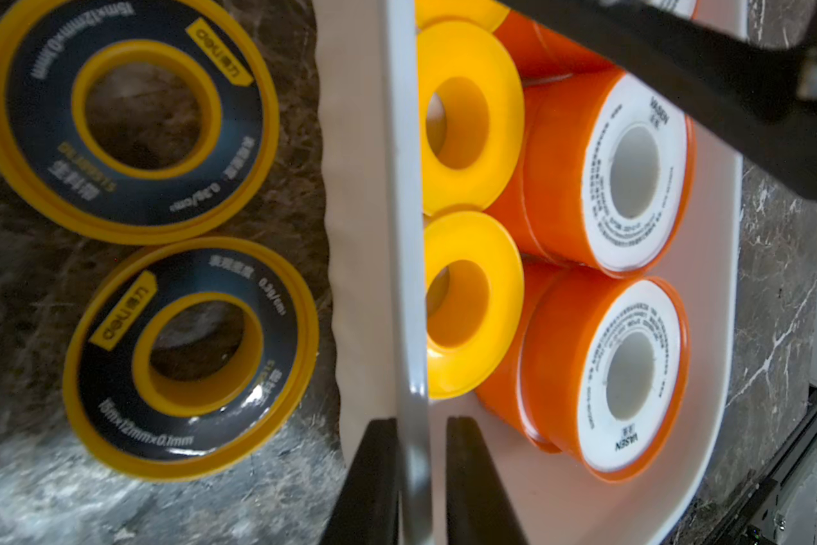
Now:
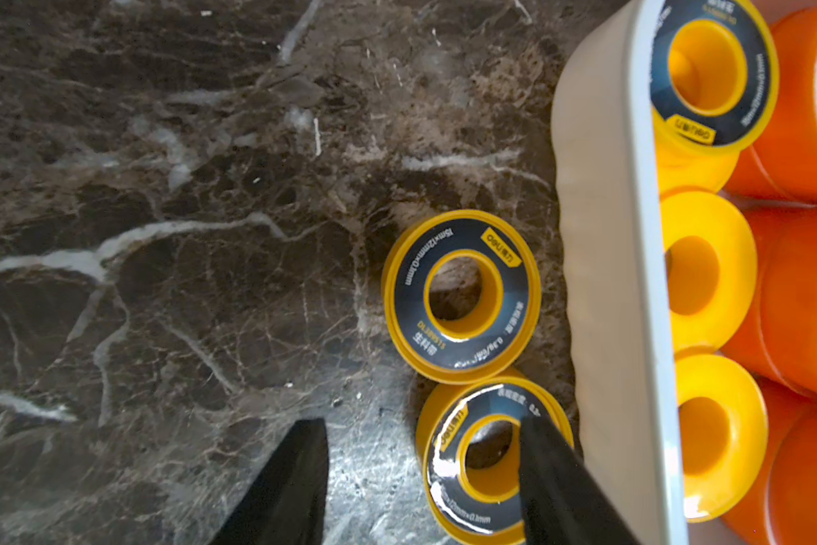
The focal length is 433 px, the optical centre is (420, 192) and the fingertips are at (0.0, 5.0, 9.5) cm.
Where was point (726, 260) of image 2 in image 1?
[496, 113]
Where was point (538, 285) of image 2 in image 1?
[278, 120]
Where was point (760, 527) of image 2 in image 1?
[511, 394]
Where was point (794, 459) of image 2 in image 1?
[544, 320]
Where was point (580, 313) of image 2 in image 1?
[334, 164]
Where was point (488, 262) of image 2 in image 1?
[197, 71]
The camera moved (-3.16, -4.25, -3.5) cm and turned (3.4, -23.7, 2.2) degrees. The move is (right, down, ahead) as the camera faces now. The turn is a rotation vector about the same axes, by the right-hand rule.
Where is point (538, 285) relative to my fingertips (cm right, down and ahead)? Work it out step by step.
In image 1: (278, 120)
Lens distortion: small
Without the rotation = (278, 120) rotated by (-3.4, 23.7, -2.2) degrees = (460, 151)
Parallax in y = 151 − 285 = -134 px
Pixels from centre = 151 − 192 = -41 px
Depth = (focal length × move down − pixels from centre × move ahead) ÷ parallax = (433 × (-4.25) − (-41) × (-3.5)) ÷ (-134) = (-1840.25 − 143.5) ÷ (-134) = -1983.75 ÷ (-134) = 14.8 cm
Right of the camera ≈ 4.0 cm
Down from the camera ≈ 3.0 cm
Offset = (right, down, depth) − fingertips = (4.0, 3.0, 14.8) − (0.0, 5.0, 9.5) = (4.0, -2.0, 5.3) cm
Would the fingertips close on that exact spot? no
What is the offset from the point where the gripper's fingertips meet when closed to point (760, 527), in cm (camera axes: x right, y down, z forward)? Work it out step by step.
In image 1: (511, 394)
Lens distortion: small, but non-square pixels can throw off triangulation
Depth by eye ≈ 16.6 cm
Right of the camera ≈ 13.1 cm
Down from the camera ≈ 12.0 cm
Offset = (right, down, depth) − fingertips = (13.1, 12.0, 16.6) − (0.0, 5.0, 9.5) = (13.1, 7.0, 7.1) cm
Would the fingertips close on that exact spot? no
